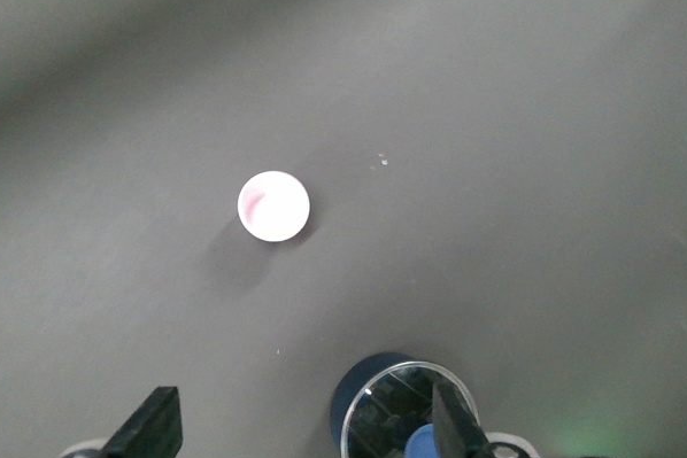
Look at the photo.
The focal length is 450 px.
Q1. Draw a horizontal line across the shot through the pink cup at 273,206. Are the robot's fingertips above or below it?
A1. In the shot, the robot's fingertips are below the pink cup at 273,206.

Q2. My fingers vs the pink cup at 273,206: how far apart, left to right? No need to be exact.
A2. About 6 centimetres to the left, I think.

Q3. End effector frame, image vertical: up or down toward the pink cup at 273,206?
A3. Should be up.

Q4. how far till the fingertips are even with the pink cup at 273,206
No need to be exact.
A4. Roughly 34 centimetres.

